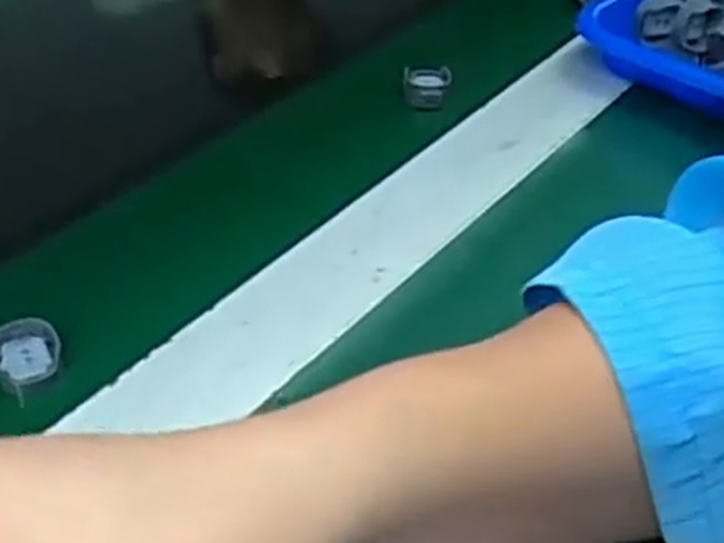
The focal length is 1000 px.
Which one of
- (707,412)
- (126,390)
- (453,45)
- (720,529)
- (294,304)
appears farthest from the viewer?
(453,45)

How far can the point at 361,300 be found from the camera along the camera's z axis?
404 mm

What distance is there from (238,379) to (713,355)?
0.184 meters

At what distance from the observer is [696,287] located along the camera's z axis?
263 millimetres

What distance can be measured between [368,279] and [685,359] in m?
0.183

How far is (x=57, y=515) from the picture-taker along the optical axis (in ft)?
0.551

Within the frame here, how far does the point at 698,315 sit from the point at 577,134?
255 mm

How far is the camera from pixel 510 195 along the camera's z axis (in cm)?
46.0

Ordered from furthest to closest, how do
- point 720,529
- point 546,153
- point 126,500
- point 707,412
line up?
point 546,153, point 720,529, point 707,412, point 126,500

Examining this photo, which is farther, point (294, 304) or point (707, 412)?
point (294, 304)

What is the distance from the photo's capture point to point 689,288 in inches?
10.33

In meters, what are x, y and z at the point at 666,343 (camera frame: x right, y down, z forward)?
(0.076, 0.018, 0.250)

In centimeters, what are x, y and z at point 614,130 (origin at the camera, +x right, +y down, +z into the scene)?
(12.6, -7.1, 50.0)

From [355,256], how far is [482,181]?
8.2 centimetres

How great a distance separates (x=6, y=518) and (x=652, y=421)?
0.155 m

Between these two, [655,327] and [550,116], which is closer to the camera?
[655,327]

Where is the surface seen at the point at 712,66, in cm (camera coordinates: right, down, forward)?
(17.4, -10.2, 49.7)

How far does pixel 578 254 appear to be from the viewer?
29.6cm

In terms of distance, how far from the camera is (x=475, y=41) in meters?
0.780

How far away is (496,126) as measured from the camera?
1.622ft

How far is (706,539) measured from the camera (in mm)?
278

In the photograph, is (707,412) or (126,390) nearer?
(707,412)

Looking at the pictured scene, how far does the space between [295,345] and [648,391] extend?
167 mm
